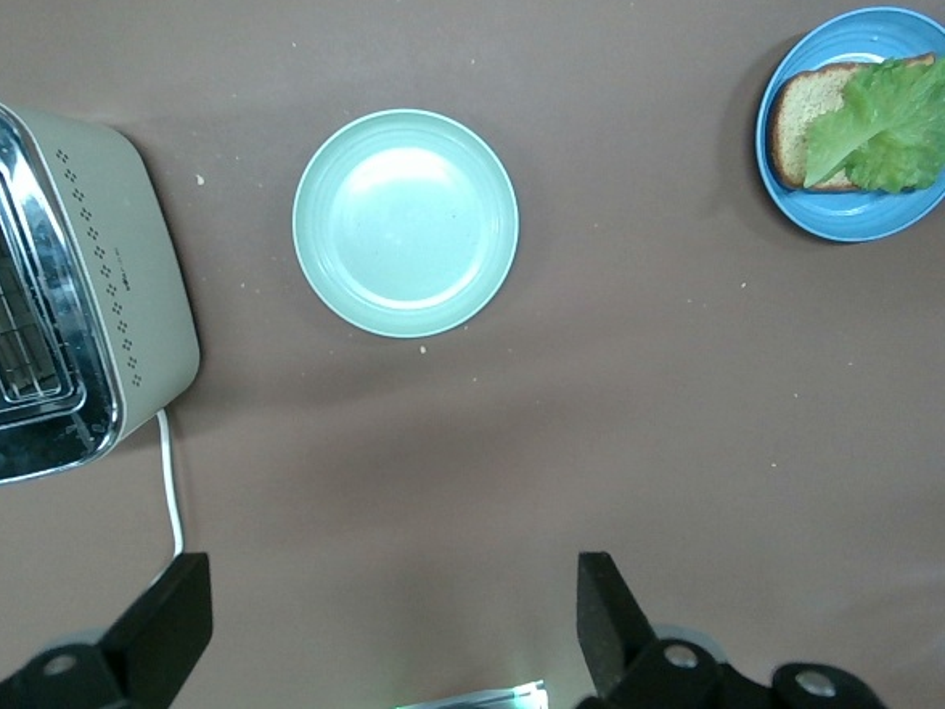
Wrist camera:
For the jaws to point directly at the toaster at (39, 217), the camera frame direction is up.
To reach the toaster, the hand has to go left.
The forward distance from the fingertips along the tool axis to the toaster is 231 millimetres.
